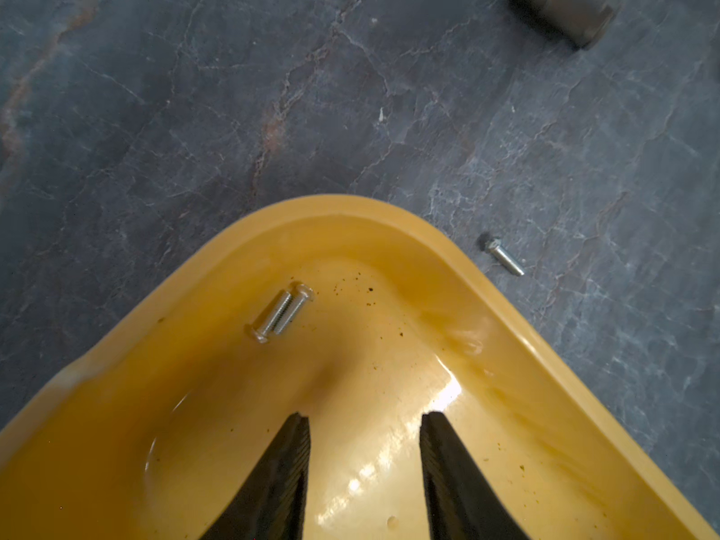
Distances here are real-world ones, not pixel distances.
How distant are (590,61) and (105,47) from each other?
255 millimetres

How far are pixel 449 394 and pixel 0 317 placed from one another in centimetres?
20.1

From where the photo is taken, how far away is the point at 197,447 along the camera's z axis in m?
0.13

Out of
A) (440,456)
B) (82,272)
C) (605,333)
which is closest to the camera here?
(440,456)

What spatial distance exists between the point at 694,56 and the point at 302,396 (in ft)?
0.96

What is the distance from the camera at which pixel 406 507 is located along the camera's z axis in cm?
14.3

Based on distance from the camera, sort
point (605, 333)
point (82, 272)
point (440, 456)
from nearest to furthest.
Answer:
point (440, 456) < point (82, 272) < point (605, 333)

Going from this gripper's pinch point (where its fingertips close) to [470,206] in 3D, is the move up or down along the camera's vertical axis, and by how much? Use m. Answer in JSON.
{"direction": "up", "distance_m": 0.080}

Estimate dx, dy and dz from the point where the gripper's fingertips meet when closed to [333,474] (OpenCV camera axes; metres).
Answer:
(-0.012, 0.039, 0.043)

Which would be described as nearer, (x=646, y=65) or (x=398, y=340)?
(x=398, y=340)

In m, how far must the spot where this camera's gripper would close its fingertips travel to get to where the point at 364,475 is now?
0.06

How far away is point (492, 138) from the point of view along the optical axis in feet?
0.53

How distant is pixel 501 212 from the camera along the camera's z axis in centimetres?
16.1

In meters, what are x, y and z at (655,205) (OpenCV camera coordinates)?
(0.170, -0.035, 0.173)

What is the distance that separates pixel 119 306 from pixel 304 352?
84 millimetres

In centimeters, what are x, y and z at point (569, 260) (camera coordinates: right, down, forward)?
(11.4, -0.5, 16.5)

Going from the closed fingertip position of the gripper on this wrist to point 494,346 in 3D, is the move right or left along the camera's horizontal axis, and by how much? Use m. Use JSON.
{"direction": "right", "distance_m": 0.053}

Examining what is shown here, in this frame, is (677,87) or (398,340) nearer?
(398,340)

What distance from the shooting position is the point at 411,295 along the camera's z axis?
0.452 ft

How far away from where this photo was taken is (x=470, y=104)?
161mm

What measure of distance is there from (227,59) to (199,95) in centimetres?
2.2

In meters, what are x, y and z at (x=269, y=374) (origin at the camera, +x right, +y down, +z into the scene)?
(-0.041, 0.044, 0.137)

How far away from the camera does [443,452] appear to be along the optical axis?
0.250 feet

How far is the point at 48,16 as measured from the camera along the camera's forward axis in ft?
0.44

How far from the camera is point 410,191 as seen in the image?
15.5 cm

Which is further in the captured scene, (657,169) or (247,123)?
(657,169)

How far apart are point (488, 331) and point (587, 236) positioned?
102 millimetres
